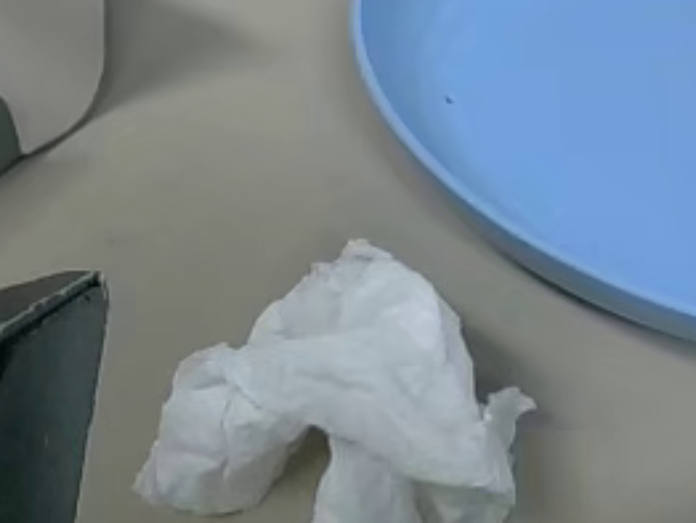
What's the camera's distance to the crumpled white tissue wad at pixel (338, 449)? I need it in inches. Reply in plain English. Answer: Looking through the camera, the crumpled white tissue wad at pixel (338, 449) is about 6.4 inches away.
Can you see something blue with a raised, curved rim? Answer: Yes, a blue item with a raised, curved rim is partly in view at the upper right.
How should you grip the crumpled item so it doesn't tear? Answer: Close your fingers gently around a thick, bunched part of it and lift slowly, since it looks thin and soft.
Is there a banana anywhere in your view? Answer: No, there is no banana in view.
